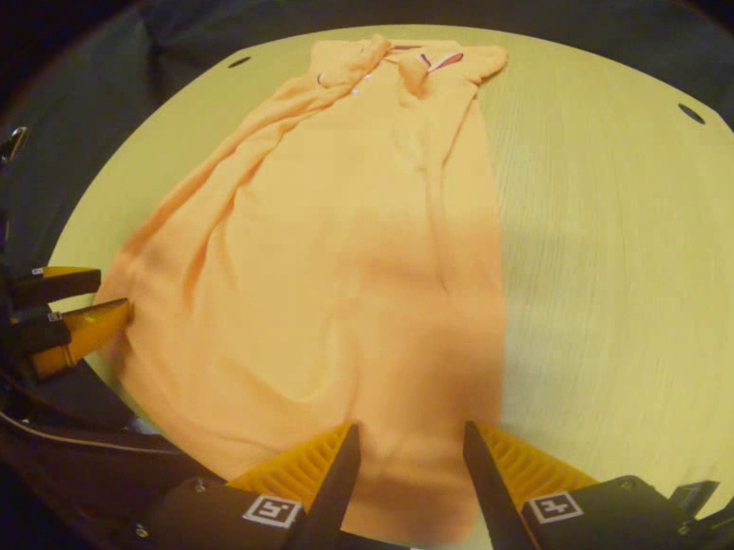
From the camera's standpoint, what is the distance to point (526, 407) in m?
0.13

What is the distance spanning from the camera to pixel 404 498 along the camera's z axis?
13.1 cm

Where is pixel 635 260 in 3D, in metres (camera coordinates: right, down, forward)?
(0.179, -0.016, 0.148)

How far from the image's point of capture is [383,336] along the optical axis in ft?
0.56

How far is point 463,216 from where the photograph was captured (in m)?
0.19

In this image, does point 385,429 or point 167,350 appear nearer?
point 385,429

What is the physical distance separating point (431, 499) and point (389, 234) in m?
0.19

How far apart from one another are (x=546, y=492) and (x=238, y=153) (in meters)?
0.33

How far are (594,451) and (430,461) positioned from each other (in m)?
0.10

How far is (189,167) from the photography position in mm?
280

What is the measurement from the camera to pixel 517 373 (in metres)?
0.14

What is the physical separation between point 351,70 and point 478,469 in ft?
1.34

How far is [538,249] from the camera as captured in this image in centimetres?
16.9

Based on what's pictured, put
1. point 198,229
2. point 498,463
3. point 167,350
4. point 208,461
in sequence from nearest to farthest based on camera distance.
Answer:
1. point 498,463
2. point 208,461
3. point 167,350
4. point 198,229

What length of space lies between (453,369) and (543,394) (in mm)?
54

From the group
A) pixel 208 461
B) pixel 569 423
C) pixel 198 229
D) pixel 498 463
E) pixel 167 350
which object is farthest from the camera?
pixel 198 229

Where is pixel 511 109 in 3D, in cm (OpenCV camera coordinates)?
(12.9, -18.4, 22.9)

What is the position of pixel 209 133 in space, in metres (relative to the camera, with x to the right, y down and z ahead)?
(-0.202, -0.201, 0.306)

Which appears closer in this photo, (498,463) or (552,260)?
(498,463)

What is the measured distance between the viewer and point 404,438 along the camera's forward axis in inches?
5.69

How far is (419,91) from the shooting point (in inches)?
9.74

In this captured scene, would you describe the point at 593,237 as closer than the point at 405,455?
No

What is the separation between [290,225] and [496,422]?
0.636 feet
